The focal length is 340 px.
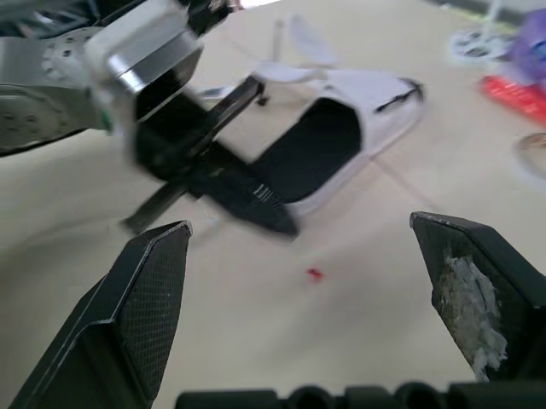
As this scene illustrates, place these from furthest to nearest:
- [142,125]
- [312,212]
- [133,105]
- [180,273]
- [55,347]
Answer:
[312,212]
[142,125]
[133,105]
[180,273]
[55,347]

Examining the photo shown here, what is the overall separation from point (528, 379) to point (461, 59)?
0.572m

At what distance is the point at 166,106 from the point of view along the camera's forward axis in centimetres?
18.6

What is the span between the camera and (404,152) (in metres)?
0.374

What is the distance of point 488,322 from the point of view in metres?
0.068

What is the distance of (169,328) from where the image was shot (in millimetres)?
83

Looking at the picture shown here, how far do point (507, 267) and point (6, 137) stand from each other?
0.950 ft

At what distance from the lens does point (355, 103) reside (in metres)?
0.345

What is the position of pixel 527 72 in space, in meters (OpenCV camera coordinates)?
(0.307, -0.163, 0.398)

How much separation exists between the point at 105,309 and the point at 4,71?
224 millimetres

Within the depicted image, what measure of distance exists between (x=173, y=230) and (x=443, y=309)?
74 mm

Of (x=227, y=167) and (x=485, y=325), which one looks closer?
(x=485, y=325)

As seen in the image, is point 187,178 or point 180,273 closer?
point 180,273

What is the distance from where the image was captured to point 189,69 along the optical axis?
16.3 centimetres

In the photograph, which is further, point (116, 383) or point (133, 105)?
point (133, 105)

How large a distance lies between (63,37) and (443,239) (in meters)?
0.250

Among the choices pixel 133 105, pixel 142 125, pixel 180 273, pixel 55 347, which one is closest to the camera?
pixel 55 347

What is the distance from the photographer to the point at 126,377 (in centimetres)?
6.4

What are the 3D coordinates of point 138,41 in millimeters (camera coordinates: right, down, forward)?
(-55, -67, 133)

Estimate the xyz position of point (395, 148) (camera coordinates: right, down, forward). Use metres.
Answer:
(0.138, -0.066, 0.378)

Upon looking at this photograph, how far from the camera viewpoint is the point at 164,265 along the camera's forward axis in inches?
3.24

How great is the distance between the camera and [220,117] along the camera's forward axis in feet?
0.647

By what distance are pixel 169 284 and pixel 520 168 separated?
0.404m
